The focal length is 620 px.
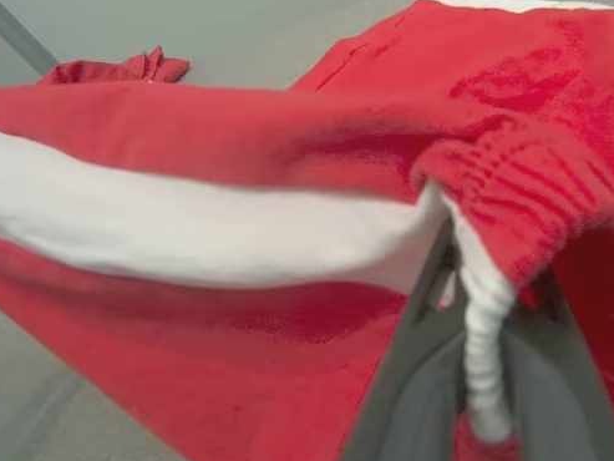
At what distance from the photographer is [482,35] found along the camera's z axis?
0.959ft

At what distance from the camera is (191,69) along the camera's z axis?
565 mm

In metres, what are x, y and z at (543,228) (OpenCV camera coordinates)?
(0.030, 0.000, 0.076)

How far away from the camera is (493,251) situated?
76 millimetres

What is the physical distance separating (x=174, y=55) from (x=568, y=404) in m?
1.070

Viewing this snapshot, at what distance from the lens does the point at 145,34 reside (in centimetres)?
104.5

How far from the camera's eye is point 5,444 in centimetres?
33.8

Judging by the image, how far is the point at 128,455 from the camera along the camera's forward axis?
0.275 metres

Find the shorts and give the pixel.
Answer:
(315,173)

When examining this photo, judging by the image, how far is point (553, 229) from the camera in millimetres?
76

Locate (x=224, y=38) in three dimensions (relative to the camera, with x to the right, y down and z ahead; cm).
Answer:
(-12.2, -29.6, 98.3)

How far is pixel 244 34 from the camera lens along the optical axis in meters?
0.959
